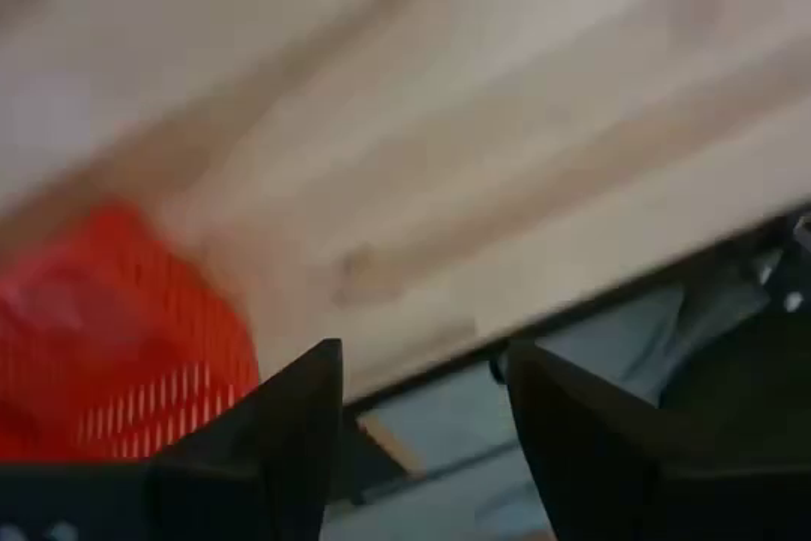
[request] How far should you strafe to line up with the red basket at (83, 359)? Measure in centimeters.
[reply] left: 16.4
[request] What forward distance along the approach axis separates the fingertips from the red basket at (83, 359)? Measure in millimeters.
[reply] 120
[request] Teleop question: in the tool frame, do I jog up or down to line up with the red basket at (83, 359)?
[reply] down
